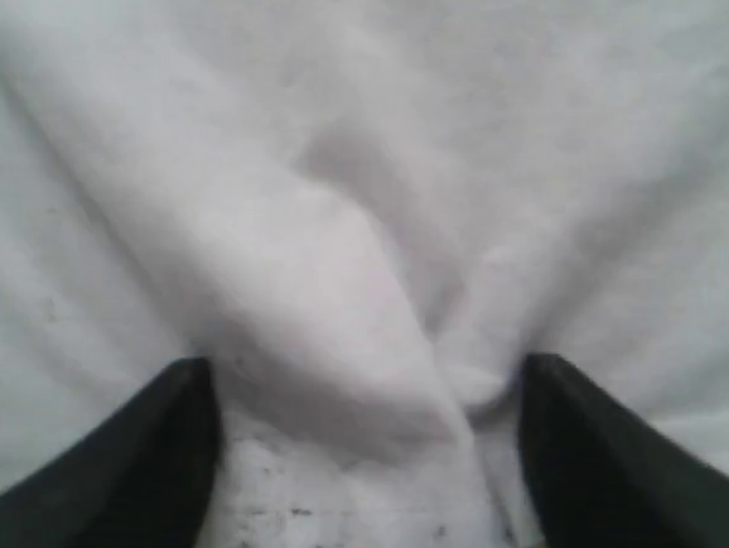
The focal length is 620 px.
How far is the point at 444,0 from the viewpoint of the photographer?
0.330 feet

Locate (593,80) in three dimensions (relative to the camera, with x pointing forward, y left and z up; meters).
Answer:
(0.105, -0.039, 0.033)

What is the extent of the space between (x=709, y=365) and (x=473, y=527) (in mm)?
53

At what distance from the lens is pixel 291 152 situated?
10.6 centimetres

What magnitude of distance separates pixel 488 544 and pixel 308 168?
7.8 centimetres

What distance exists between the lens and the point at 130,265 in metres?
0.110

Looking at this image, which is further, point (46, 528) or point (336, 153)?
point (336, 153)

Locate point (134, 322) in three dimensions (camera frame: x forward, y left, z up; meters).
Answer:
(0.112, 0.041, -0.009)

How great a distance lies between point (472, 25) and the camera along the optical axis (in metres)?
0.102

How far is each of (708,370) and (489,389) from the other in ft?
0.130

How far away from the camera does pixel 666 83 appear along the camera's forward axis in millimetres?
105

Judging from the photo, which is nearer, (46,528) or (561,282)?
(46,528)

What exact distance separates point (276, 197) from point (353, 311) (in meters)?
0.025

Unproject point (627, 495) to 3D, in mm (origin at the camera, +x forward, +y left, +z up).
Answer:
(80, -33, -28)

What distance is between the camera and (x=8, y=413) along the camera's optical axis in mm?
111

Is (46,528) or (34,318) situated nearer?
(46,528)

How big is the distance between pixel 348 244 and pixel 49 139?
0.172 feet

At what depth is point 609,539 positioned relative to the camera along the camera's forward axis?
0.086 metres

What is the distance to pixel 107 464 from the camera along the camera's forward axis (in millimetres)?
82

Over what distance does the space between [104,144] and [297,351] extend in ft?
0.156

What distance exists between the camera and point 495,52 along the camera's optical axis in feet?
0.339
